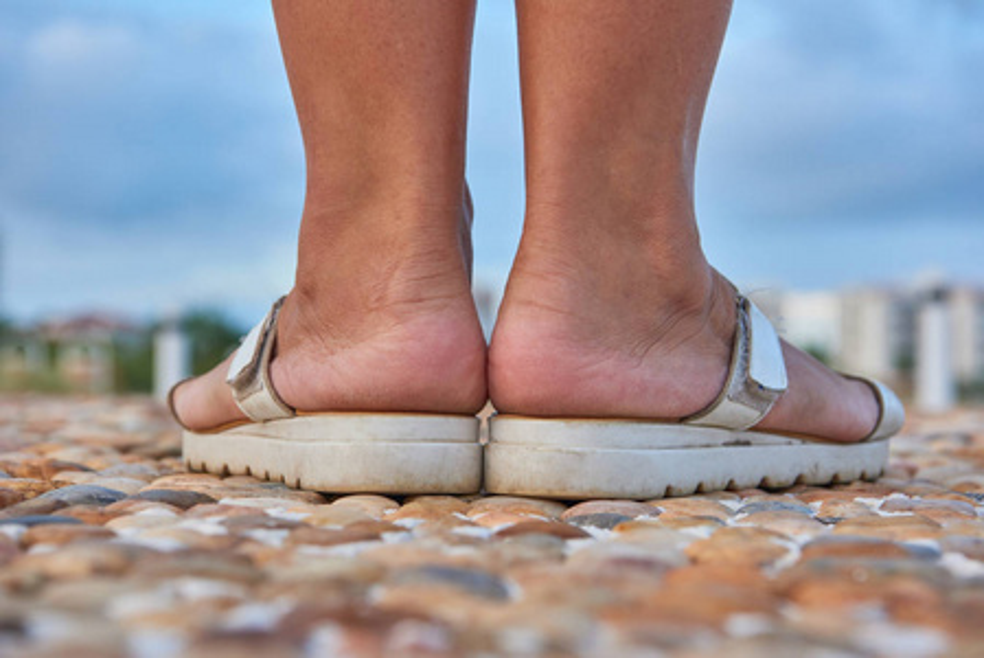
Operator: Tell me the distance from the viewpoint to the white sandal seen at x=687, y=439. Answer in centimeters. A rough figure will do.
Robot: ~64 cm
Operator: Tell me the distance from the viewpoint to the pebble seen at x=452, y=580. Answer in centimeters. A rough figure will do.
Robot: ~45 cm
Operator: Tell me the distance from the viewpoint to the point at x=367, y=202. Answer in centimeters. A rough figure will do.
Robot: ~63 cm
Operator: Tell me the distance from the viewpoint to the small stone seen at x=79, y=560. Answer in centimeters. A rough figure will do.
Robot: ~46 cm
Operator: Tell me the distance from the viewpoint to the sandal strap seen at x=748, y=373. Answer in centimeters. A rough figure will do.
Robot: ~65 cm
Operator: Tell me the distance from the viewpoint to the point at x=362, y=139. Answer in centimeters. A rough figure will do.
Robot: ~61 cm
